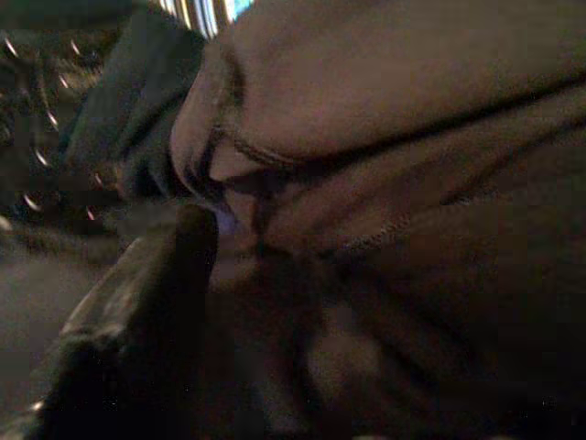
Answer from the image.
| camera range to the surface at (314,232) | 0.099m |
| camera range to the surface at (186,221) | 0.082m |
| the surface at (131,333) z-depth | 0.057m |
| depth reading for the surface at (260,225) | 0.110m |
